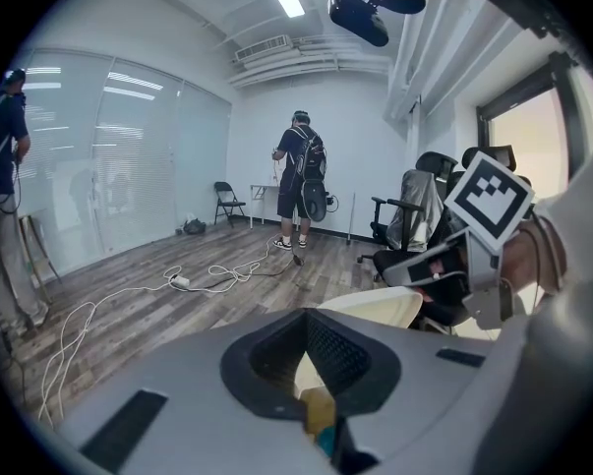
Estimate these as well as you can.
what is distance of the spot at (x=324, y=153) to the camera
Give it in feet. Return JSON.
Answer: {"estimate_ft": 4.7}
Which lies at the greater depth: the spot at (x=397, y=256) or the spot at (x=268, y=217)? Return JSON.
Answer: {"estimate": "spot at (x=268, y=217)"}
Which one is closer up, the spot at (x=263, y=286) or the spot at (x=342, y=133)? Return JSON.
Answer: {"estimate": "spot at (x=263, y=286)"}
